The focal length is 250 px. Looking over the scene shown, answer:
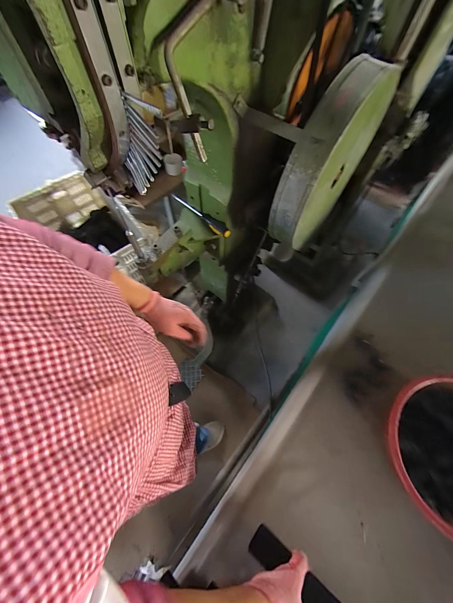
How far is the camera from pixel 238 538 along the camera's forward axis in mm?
497

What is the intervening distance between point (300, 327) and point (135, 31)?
1.52 m

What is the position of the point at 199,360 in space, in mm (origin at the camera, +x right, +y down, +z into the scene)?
(-136, 297, 1243)

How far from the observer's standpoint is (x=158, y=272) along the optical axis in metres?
0.71

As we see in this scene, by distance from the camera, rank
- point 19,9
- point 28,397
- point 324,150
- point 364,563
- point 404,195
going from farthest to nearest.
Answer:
point 404,195 > point 364,563 > point 324,150 > point 19,9 > point 28,397

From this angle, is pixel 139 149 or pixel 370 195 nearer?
pixel 139 149

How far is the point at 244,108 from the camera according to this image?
500 mm

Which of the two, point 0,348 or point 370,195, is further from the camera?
point 370,195

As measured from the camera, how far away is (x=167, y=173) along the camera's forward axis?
93.0 centimetres

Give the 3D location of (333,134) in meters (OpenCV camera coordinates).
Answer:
(0.196, -0.306, 0.448)

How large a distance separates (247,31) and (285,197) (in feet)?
0.88

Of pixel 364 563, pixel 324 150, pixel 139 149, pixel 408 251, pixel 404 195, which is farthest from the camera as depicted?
pixel 404 195

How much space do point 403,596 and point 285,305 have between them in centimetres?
127.8

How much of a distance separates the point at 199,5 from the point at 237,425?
1.40 meters

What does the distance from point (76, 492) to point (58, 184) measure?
1714 mm

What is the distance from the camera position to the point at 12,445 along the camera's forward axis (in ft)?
0.52

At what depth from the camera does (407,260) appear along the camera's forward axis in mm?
900

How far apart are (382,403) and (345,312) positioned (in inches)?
14.92

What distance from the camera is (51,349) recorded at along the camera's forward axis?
0.668 feet

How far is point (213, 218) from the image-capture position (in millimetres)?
749

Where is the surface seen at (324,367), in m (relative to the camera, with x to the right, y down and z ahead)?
(0.265, 0.177, 0.664)

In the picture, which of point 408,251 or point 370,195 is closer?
point 408,251

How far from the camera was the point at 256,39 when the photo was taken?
1.339 ft
